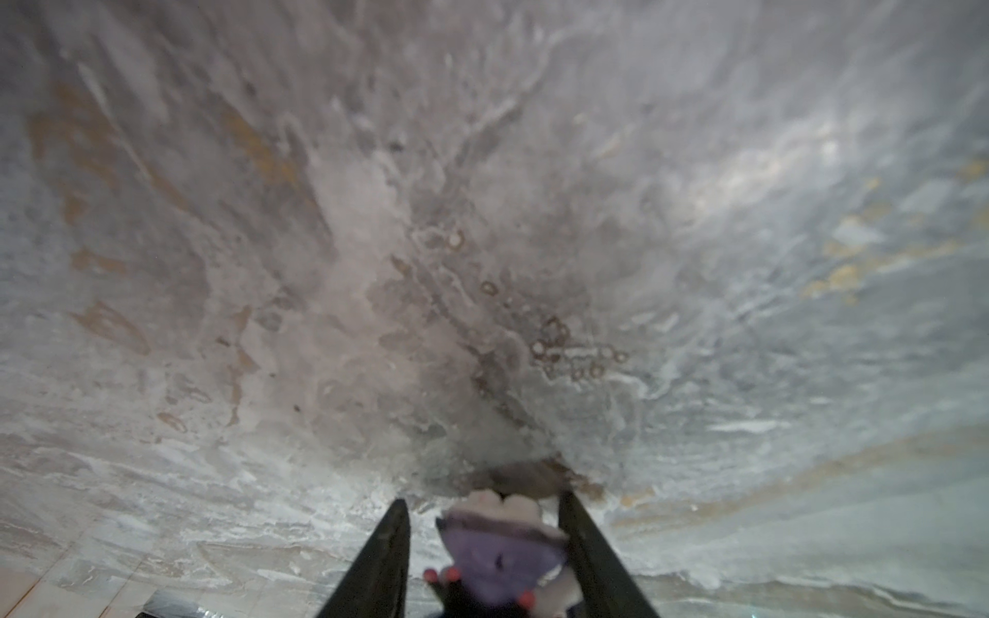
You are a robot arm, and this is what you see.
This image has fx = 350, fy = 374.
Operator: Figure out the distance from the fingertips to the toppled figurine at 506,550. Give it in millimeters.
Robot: 13 millimeters
